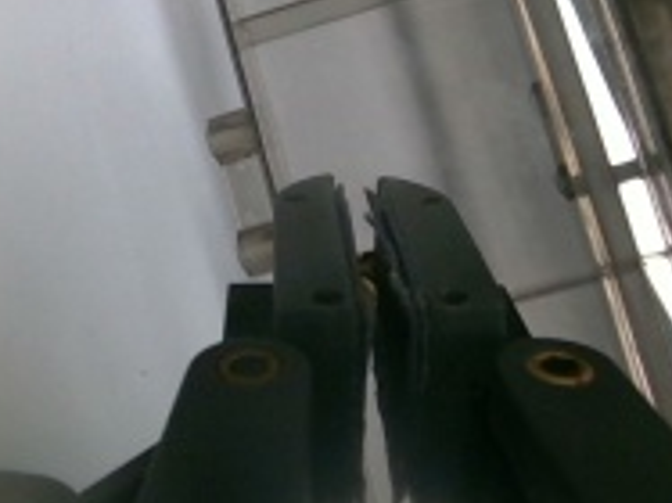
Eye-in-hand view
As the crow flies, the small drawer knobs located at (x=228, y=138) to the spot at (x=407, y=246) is 83 mm.
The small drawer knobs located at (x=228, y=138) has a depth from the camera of 164 mm.
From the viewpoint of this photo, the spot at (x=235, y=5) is 246 mm away.
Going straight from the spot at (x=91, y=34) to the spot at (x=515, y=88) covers 137 mm.
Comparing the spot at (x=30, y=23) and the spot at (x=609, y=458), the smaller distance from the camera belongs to the spot at (x=609, y=458).
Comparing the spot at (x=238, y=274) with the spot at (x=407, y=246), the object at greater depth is the spot at (x=238, y=274).
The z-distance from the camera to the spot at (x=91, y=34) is 247 mm.
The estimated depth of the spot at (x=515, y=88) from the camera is 243 mm.
